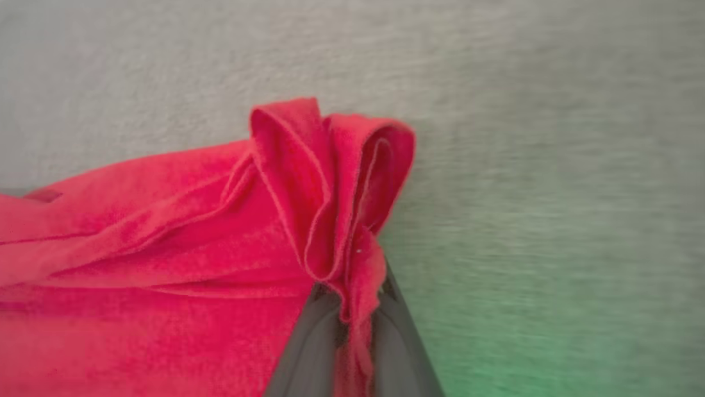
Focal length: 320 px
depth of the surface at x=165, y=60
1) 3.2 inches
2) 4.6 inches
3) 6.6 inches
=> 3
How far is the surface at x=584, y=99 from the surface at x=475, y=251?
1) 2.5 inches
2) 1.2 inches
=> 1
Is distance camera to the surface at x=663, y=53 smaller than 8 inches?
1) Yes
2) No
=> 1
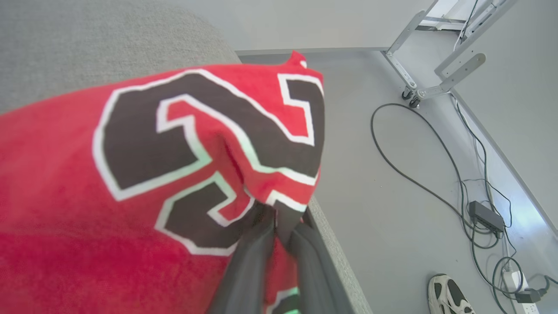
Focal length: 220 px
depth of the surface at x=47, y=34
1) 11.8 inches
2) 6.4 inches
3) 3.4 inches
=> 2
